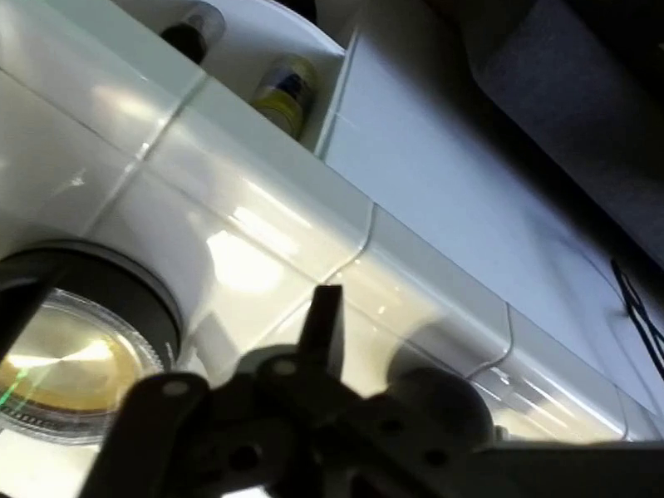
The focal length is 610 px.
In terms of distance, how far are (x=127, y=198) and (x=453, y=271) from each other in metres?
0.249

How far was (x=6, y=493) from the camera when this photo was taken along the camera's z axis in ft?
2.186

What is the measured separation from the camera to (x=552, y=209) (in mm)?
849

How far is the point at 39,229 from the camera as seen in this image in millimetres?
461

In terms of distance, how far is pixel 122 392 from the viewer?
471mm

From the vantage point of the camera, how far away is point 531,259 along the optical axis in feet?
2.178

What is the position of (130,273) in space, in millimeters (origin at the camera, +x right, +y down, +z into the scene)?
(-144, 17, 456)

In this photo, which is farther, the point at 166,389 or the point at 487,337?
the point at 487,337

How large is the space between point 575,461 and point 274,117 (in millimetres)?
513

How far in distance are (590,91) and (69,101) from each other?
1.725ft

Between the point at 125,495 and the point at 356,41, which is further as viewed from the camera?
the point at 356,41

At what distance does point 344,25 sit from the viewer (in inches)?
35.60

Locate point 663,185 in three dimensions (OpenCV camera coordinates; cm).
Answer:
(39.9, -7.6, 70.0)

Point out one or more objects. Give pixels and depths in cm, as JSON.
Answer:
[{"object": "cup", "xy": [448, 403], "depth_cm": 46.9}]

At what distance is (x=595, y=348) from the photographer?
0.620m

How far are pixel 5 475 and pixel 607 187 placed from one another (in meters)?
0.727

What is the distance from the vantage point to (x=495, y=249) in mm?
613

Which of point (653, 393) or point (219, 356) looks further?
point (653, 393)
